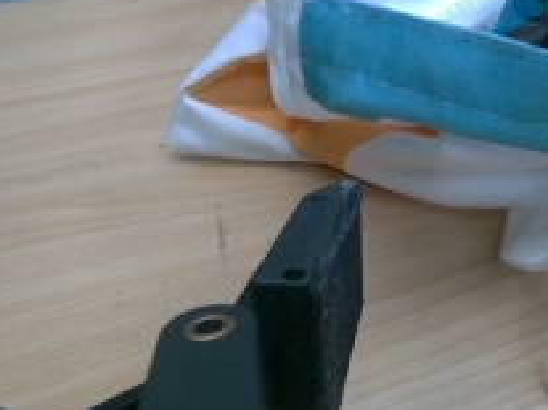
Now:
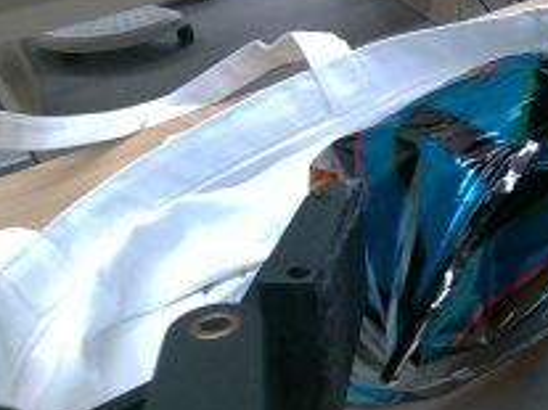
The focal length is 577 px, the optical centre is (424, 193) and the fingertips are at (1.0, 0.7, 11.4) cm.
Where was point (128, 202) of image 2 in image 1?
out of view
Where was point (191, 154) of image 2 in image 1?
out of view
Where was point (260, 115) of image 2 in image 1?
out of view
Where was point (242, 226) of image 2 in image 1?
[429, 9]
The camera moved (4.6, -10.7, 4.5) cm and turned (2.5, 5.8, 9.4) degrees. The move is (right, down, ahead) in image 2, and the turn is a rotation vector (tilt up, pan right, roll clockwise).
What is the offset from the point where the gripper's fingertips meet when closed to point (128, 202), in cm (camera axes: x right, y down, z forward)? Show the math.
Match in image 1: out of view, so can't triangulate
Depth ~ 27.3 cm
Right of the camera = (x - centre x) * depth / focal length = (128 - 424) * 27.3 / 577 = -14.0 cm
Down from the camera = (y - centre y) * depth / focal length = (202 - 193) * 27.3 / 577 = 0.4 cm
Offset = (right, down, depth) - fingertips = (-14.0, 0.4, 27.3) - (1.0, 0.7, 11.4) = (-15.0, -0.3, 15.9) cm
Would the fingertips close on that exact spot? no
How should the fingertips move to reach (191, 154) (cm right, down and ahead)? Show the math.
Match in image 1: out of view, so can't triangulate
Depth ~ 29.3 cm
Right of the camera = (x - centre x) * depth / focal length = (191 - 424) * 29.3 / 577 = -11.8 cm
Down from the camera = (y - centre y) * depth / focal length = (154 - 193) * 29.3 / 577 = -2.0 cm
Offset = (right, down, depth) - fingertips = (-11.8, -2.0, 29.3) - (1.0, 0.7, 11.4) = (-12.8, -2.7, 17.9) cm
Would the fingertips close on that exact spot? no
